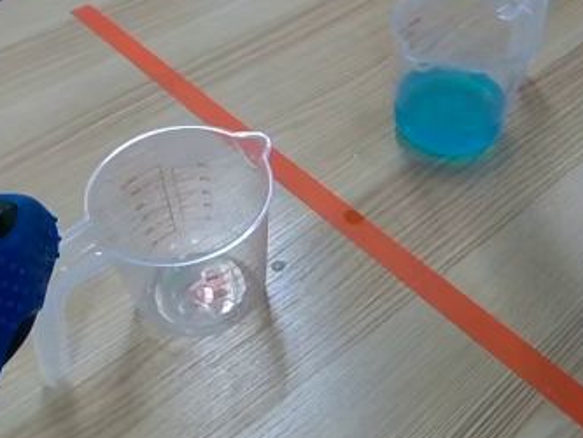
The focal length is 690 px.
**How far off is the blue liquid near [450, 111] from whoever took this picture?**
about 445 millimeters

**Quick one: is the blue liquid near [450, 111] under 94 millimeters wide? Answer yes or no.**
yes

